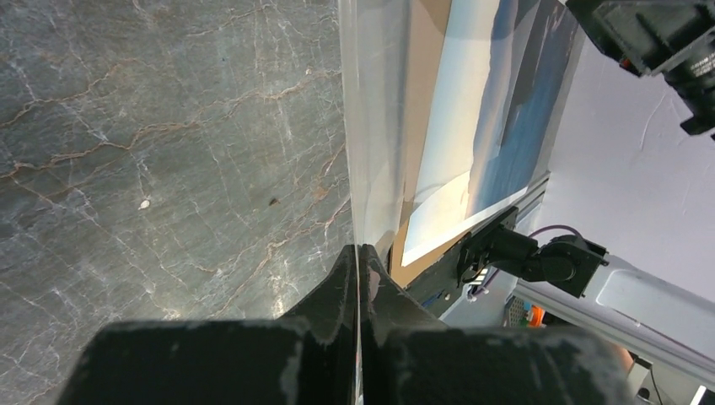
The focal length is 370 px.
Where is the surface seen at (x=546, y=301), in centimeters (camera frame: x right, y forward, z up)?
(42.1, 83.1, -22.4)

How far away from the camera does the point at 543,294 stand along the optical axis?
84.0cm

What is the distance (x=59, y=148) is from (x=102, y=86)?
2.6 centimetres

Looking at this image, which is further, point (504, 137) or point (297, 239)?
point (504, 137)

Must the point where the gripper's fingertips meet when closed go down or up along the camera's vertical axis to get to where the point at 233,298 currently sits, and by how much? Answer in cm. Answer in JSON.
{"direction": "down", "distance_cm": 3.7}

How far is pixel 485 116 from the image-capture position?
39.2 centimetres

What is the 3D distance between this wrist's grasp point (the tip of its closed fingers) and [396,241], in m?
0.189

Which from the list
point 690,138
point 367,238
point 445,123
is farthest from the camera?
point 690,138

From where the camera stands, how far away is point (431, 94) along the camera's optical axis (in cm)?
29.5

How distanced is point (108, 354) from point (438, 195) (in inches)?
13.85

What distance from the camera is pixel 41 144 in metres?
0.124

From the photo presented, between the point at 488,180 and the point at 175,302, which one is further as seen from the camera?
the point at 488,180

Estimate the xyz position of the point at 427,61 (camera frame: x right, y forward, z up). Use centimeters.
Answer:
(4.9, 27.5, 10.8)

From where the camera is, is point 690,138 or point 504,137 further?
point 690,138

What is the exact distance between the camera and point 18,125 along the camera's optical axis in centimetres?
11.8

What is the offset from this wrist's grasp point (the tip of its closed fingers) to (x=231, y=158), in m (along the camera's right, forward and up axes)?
(-0.064, 0.032, 0.041)

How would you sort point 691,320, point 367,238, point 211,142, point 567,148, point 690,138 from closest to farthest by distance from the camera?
point 211,142 < point 367,238 < point 691,320 < point 690,138 < point 567,148

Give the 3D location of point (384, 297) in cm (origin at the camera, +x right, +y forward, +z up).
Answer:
(0.5, 8.8, -2.3)

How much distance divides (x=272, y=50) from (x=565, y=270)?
1.475ft

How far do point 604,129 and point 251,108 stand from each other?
2.358ft

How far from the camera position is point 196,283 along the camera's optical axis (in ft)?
0.626

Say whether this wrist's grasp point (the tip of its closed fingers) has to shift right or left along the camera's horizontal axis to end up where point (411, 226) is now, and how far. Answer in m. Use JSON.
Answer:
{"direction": "right", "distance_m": 0.047}

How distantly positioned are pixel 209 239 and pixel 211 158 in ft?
0.141

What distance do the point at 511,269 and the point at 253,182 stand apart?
1.452 ft

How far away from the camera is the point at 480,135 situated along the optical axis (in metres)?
0.398

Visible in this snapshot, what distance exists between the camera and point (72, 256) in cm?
14.2

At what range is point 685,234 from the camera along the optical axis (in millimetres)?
650
